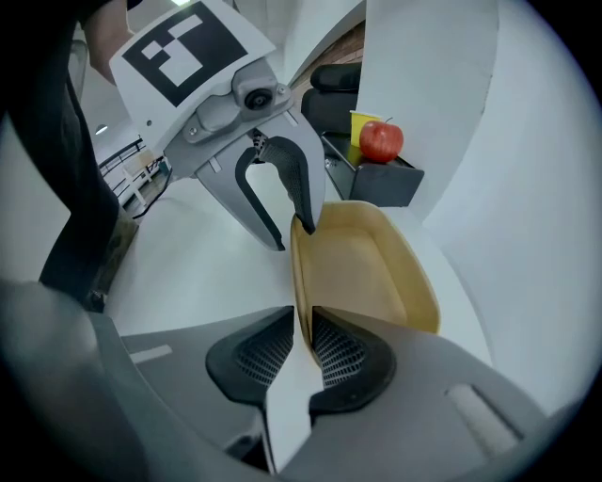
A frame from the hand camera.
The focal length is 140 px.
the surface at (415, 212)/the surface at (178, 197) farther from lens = The surface at (178, 197).
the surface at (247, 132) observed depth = 3in.
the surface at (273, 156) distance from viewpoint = 5in.
